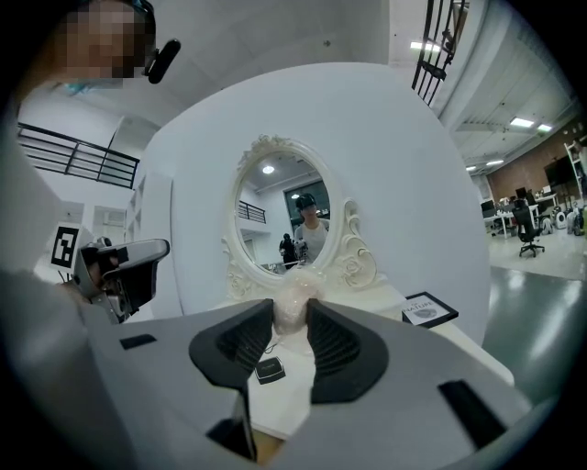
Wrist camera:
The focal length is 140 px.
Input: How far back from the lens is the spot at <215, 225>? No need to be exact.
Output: 73 cm
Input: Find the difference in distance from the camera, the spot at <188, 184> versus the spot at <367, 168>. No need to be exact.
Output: 40 cm
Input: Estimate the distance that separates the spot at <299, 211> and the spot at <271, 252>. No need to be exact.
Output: 22 cm
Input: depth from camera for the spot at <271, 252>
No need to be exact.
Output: 62 cm
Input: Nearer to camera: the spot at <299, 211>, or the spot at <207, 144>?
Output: the spot at <299, 211>
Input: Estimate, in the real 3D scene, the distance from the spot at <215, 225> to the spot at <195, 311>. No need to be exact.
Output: 65 cm
